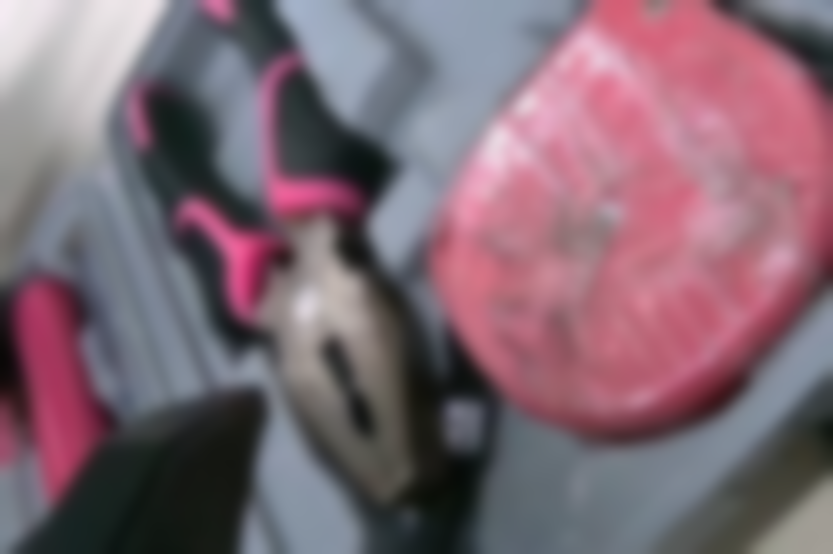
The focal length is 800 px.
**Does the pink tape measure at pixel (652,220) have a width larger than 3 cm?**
yes

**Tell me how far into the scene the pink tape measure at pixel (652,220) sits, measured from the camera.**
Roughly 9.5 cm from the viewpoint.

